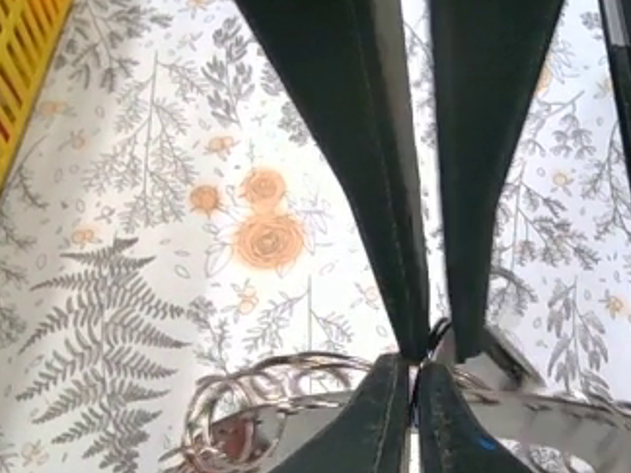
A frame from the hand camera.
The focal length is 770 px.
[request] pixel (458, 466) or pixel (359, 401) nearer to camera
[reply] Pixel (458, 466).
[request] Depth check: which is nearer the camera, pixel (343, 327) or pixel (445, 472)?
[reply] Pixel (445, 472).
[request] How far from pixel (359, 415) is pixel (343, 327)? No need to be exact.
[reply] 352 millimetres.
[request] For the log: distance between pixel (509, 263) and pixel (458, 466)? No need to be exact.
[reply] 394 millimetres.
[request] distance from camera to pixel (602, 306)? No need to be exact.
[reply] 443 millimetres.
